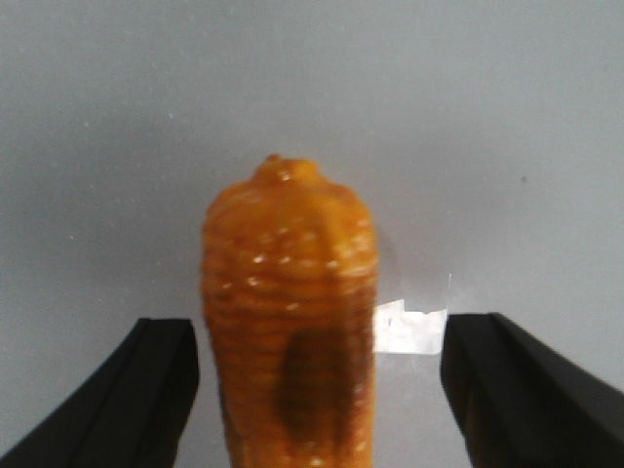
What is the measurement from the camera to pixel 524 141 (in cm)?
14.1

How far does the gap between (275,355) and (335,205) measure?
3.6 cm

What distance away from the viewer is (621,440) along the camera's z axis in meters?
0.066

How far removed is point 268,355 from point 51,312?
3.42 inches

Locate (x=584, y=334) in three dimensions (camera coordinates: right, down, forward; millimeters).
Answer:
(86, 35, 152)

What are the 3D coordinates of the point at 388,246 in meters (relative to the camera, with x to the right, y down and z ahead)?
(0.024, 0.007, 0.147)

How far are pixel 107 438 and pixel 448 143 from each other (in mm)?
113

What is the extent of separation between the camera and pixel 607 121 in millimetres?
140

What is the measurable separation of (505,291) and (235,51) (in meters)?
0.108

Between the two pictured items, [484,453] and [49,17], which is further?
[49,17]

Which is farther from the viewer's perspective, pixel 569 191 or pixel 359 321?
pixel 569 191

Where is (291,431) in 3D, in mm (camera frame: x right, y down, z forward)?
(-4, 47, 109)

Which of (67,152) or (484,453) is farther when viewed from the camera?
(67,152)

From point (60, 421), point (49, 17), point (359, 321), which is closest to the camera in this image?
point (60, 421)

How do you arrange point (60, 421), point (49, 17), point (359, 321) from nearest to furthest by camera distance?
point (60, 421) < point (359, 321) < point (49, 17)

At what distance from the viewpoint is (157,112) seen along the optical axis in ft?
0.461

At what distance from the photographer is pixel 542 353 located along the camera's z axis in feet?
0.293

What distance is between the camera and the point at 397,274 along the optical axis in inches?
5.85

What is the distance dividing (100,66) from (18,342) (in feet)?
0.297

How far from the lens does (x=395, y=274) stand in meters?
0.149

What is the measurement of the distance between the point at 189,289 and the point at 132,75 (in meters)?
0.065

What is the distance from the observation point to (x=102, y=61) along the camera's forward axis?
5.45 inches

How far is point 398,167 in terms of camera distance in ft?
0.468
